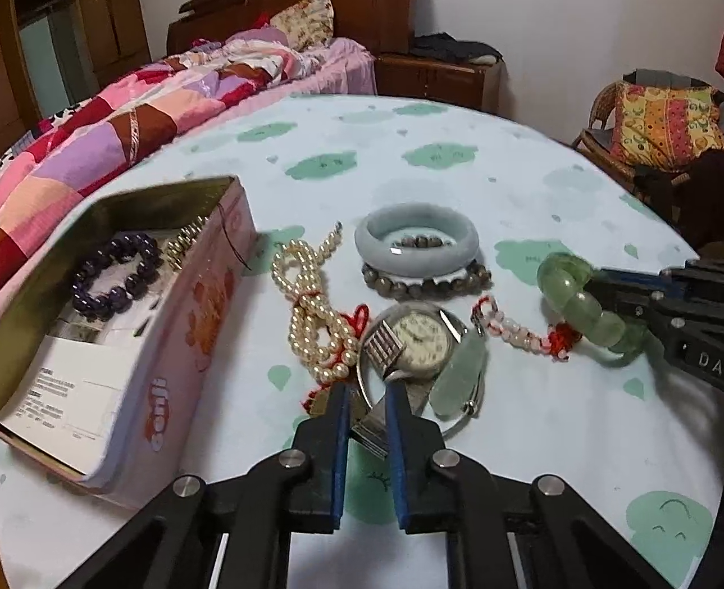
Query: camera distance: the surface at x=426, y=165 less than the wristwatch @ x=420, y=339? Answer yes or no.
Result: no
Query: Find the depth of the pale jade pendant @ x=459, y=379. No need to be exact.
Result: Estimated at 14 centimetres.
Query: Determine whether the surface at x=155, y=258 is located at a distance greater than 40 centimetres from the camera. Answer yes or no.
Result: no
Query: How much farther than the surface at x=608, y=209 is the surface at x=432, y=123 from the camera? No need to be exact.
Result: by 12 centimetres
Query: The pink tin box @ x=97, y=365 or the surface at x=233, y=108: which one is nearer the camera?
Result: The pink tin box @ x=97, y=365, it seems.
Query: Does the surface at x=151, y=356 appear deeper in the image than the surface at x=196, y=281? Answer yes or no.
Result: no
